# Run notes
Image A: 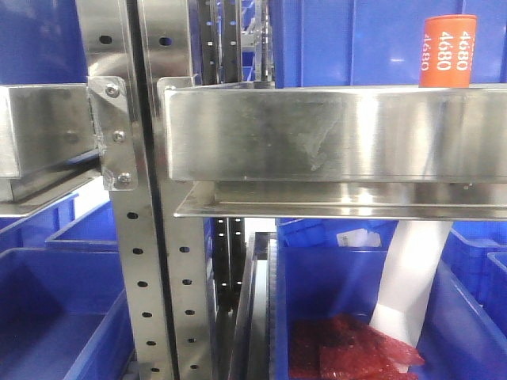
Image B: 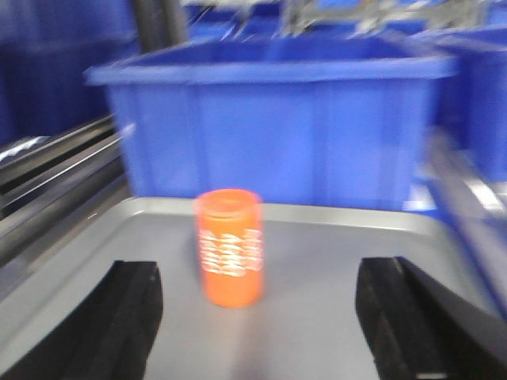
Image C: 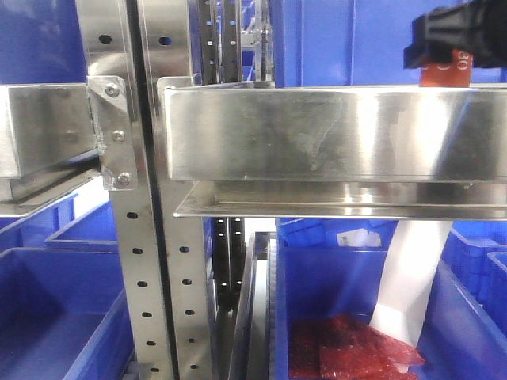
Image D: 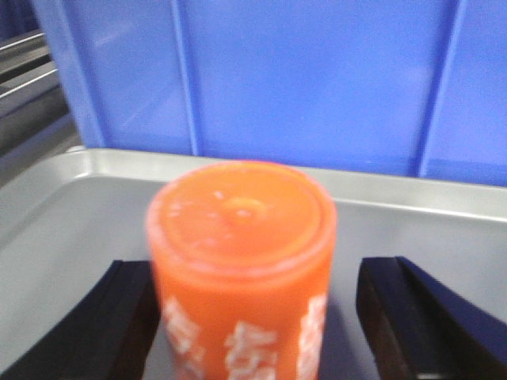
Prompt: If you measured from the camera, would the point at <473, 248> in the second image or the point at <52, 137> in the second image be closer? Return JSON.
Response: {"answer": "point at <473, 248> in the second image"}

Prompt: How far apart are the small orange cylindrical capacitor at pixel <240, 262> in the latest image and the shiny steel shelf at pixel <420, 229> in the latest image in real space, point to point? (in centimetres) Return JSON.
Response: {"answer_cm": 16.1}

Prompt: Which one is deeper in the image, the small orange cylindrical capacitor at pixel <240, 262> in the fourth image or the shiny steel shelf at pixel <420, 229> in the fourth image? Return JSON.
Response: {"answer": "shiny steel shelf"}

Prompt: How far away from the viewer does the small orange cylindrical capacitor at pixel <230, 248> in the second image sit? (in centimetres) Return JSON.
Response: {"answer_cm": 28.9}

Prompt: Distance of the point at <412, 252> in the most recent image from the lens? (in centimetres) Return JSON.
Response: {"answer_cm": 19.9}

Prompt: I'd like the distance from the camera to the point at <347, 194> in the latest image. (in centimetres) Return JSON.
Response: {"answer_cm": 23.2}

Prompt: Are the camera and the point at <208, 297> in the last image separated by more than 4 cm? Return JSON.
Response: {"answer": true}

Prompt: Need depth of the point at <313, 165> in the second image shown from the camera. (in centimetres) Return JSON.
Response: {"answer_cm": 42.1}

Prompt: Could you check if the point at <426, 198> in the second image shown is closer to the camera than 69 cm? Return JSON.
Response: {"answer": true}

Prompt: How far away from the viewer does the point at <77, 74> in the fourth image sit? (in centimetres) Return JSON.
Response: {"answer_cm": 24.8}

